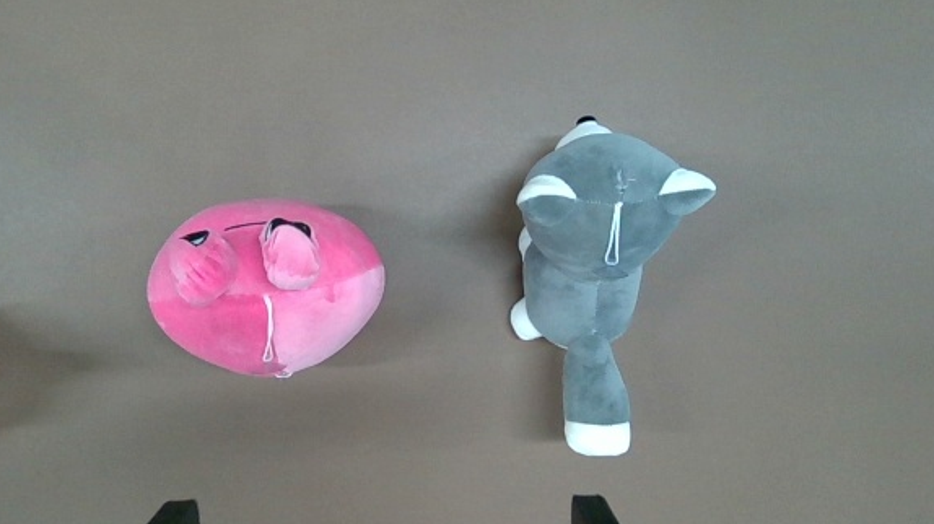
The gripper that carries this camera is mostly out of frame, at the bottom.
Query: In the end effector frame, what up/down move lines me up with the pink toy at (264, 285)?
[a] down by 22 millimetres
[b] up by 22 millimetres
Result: [b]
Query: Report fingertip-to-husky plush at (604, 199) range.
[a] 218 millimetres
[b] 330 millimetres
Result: [b]
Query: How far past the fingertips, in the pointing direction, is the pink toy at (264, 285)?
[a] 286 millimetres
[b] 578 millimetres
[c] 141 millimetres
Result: [a]
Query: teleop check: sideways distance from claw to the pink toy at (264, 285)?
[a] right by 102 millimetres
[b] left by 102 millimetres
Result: [b]
